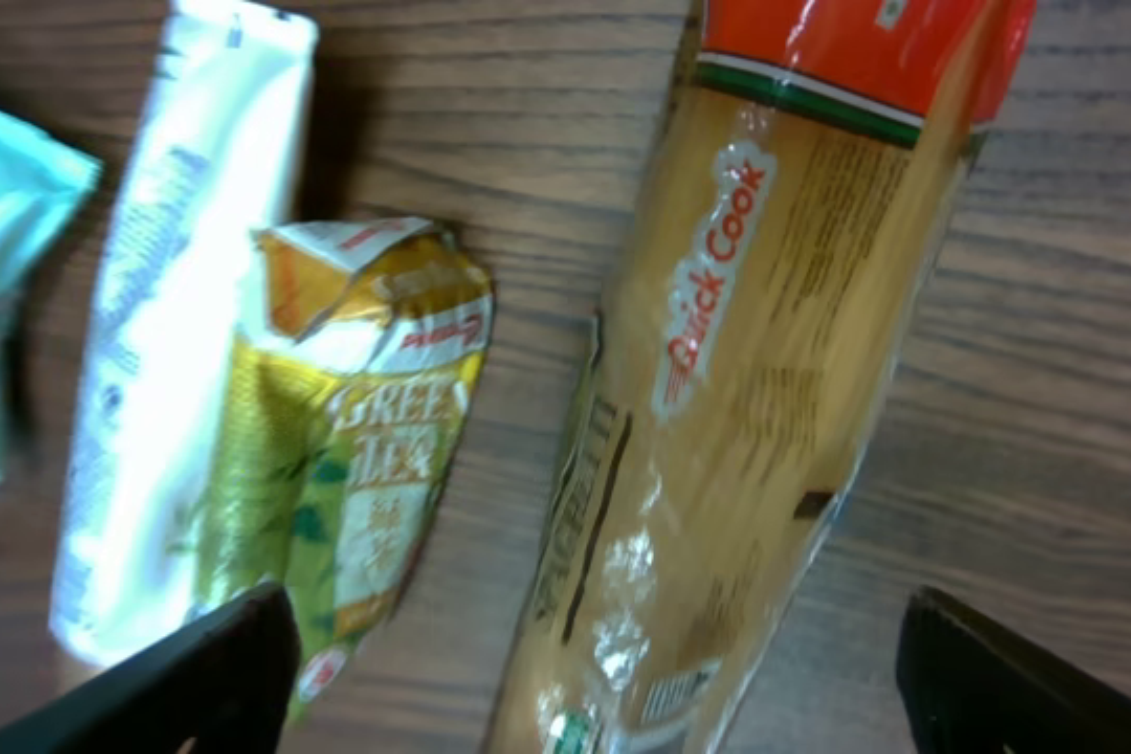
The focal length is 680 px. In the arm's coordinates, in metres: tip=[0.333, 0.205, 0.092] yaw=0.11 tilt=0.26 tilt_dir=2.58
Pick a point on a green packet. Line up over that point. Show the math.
Green packet: pixel (11, 179)
Spot straight below the gripper: (636, 499)
Offset right in the image ≈ -0.185 m
Offset up in the image ≈ 0.061 m
Image right, in the arm's axes = (cos(yaw), sin(yaw)) = (cos(0.11), sin(0.11)) = (0.994, 0.110)
Image up, in the arm's axes = (-sin(yaw), cos(yaw)) = (-0.110, 0.994)
Move = offset right × image right + offset up × image up = -0.185 × (0.994, 0.110) + 0.061 × (-0.110, 0.994) = (-0.191, 0.040) m
New position = tip + move = (0.333, 0.205) + (-0.191, 0.040) = (0.142, 0.245) m
Distance to move = √((-0.191)² + 0.040²) = 0.195 m
Lined up before moving (within 0.02 m)? 0.195 ≥ 0.02, so no
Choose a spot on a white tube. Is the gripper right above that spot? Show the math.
White tube: pixel (208, 189)
Spot straight below the gripper: (636, 499)
Offset right in the image ≈ -0.107 m
Offset up in the image ≈ 0.058 m
Image right, in the arm's axes = (cos(yaw), sin(yaw)) = (cos(0.11), sin(0.11)) = (0.994, 0.110)
Image up, in the arm's axes = (-sin(yaw), cos(yaw)) = (-0.110, 0.994)
Move = offset right × image right + offset up × image up = -0.107 × (0.994, 0.110) + 0.058 × (-0.110, 0.994) = (-0.113, 0.046) m
New position = tip + move = (0.333, 0.205) + (-0.113, 0.046) = (0.220, 0.251) m
Distance to move = √((-0.113)² + 0.046²) = 0.122 m
Lined up (within 0.02 m)? 0.122 ≥ 0.02, so no
